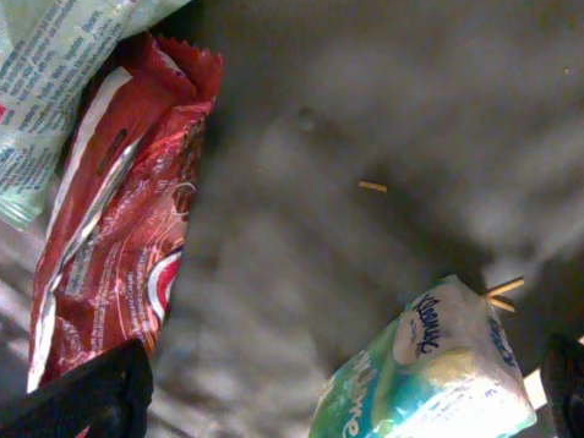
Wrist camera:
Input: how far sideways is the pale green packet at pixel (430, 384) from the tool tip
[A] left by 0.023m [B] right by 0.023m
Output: [B]
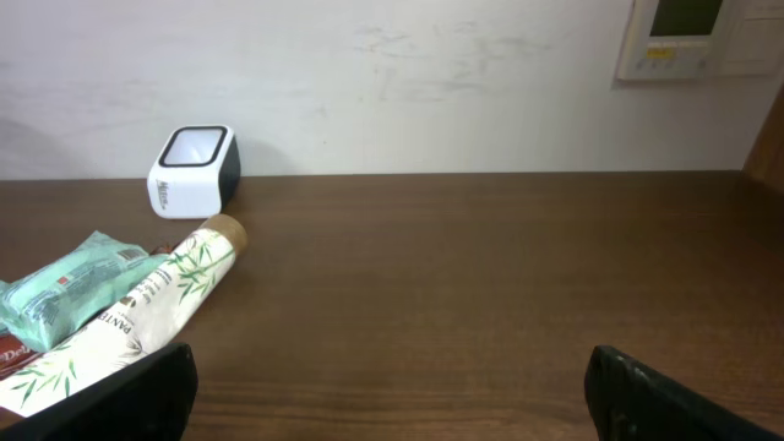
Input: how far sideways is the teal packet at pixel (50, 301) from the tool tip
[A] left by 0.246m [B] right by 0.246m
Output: [A]
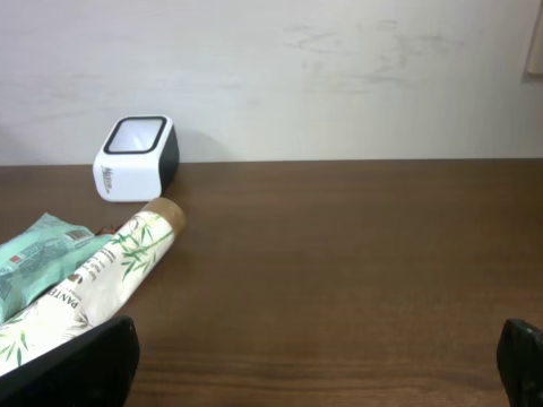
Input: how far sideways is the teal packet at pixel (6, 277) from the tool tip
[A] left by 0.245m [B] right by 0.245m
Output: [A]
